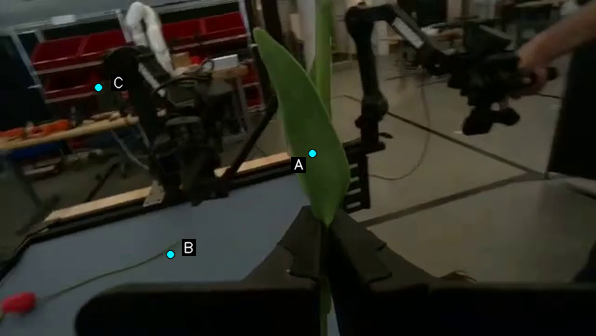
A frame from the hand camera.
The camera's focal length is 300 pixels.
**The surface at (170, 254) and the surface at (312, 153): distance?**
63.8 cm

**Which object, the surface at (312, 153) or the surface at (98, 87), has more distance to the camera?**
the surface at (98, 87)

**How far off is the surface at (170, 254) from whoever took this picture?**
64.0 cm

